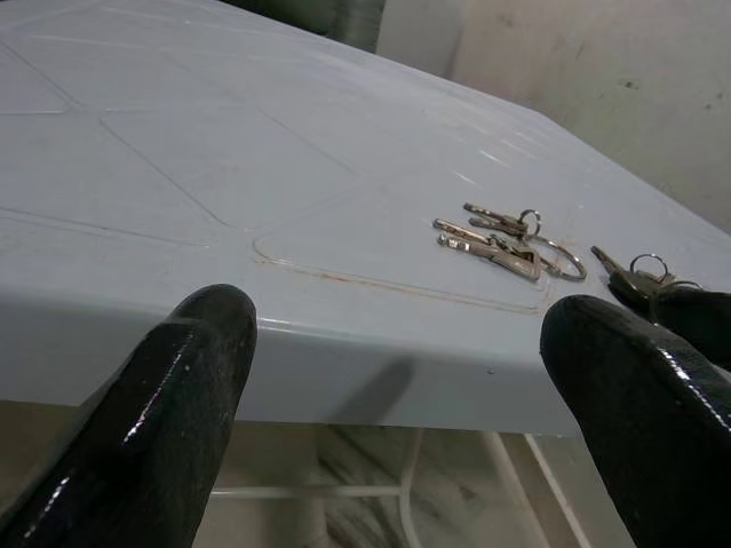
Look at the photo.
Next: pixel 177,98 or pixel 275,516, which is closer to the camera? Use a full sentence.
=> Comparing pixel 177,98 and pixel 275,516, the smaller distance from the camera belongs to pixel 177,98.
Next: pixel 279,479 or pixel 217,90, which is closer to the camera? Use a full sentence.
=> Comparing pixel 279,479 and pixel 217,90, the smaller distance from the camera belongs to pixel 217,90.
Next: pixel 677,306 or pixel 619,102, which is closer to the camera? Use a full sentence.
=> Comparing pixel 677,306 and pixel 619,102, the smaller distance from the camera belongs to pixel 677,306.
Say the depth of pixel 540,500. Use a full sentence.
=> From the look of it, pixel 540,500 is 101.8 cm from the camera.
